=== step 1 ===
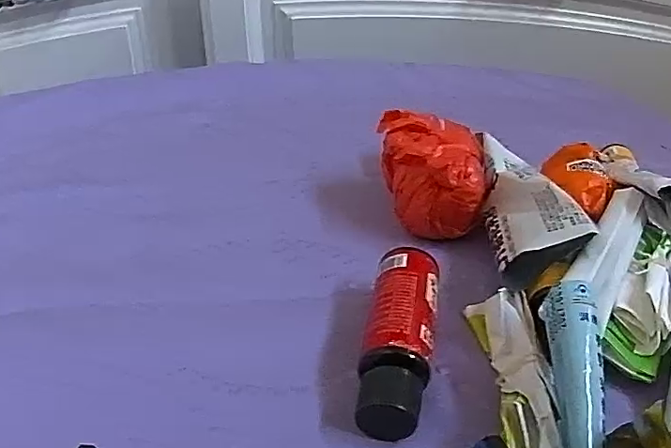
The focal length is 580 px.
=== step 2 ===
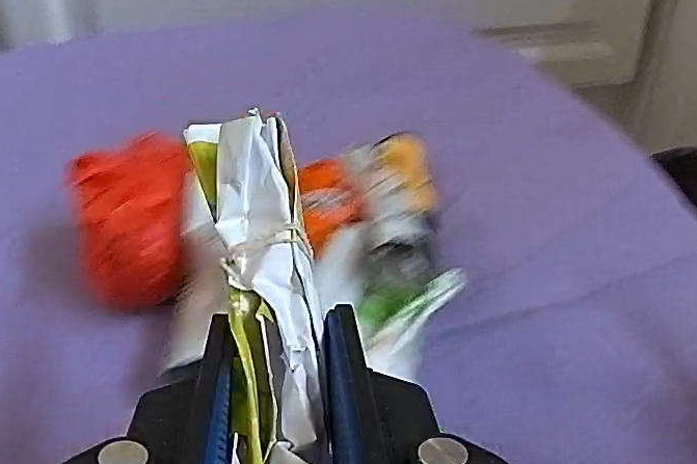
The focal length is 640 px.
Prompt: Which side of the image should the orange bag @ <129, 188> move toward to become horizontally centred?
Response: Right

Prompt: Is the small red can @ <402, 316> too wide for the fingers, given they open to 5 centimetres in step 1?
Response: No

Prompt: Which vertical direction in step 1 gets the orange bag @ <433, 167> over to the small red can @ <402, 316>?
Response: Down

